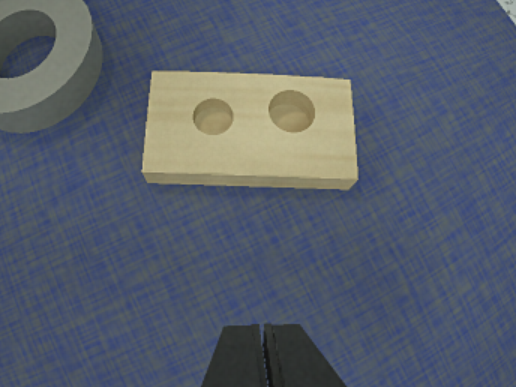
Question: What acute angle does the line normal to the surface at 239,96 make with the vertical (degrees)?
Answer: 0

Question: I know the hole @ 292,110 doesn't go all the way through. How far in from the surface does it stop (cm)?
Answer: 1

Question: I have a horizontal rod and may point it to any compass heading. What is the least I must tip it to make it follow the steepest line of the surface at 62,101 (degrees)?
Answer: 90

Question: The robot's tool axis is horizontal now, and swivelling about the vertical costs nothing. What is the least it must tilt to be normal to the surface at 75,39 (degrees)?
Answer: 90

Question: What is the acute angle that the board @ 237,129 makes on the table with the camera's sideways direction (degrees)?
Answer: 1

